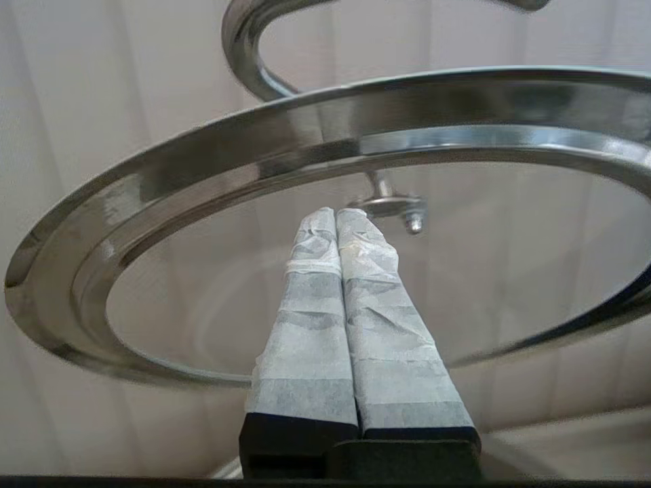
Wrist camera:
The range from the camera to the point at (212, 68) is 12.8 inches.
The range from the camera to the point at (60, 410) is 16.0 inches.
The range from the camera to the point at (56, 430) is 16.3 inches.
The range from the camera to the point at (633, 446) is 18.9 inches.
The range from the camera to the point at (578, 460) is 18.4 inches.
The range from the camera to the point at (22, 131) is 12.4 inches.
